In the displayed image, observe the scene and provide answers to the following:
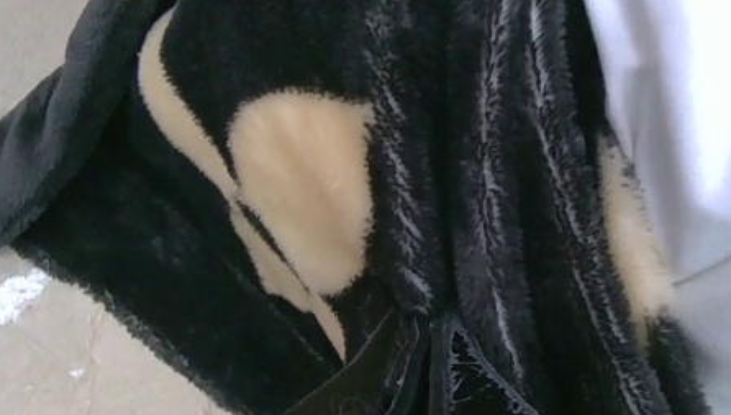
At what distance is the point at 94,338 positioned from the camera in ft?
0.869

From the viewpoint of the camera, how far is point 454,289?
141mm

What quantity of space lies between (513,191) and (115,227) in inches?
6.14

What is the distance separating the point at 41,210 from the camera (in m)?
0.246

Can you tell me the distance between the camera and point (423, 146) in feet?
0.480

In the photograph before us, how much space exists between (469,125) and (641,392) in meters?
0.062

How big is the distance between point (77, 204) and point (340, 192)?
0.125 meters

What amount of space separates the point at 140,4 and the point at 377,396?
0.154 metres

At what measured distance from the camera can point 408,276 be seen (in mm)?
146

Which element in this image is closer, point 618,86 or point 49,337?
point 618,86

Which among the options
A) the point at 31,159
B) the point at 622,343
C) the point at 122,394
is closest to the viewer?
the point at 622,343

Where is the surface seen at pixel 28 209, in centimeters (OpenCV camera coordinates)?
(-10.6, 0.0, 24.2)

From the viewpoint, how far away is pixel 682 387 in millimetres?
133

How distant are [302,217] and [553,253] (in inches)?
2.50

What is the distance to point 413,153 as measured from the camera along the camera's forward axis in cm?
14.7

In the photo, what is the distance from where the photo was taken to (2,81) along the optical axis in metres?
0.258

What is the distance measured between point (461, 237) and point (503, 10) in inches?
1.79

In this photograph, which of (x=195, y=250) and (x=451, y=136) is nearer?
(x=451, y=136)

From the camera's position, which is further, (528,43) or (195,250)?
(195,250)

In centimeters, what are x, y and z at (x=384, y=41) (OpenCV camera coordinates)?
(0.5, -3.5, 15.0)

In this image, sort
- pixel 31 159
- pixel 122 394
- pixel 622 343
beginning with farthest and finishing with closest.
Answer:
1. pixel 122 394
2. pixel 31 159
3. pixel 622 343

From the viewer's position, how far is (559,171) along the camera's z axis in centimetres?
13.3

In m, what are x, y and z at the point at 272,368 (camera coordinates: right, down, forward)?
(-0.029, 0.052, 0.237)
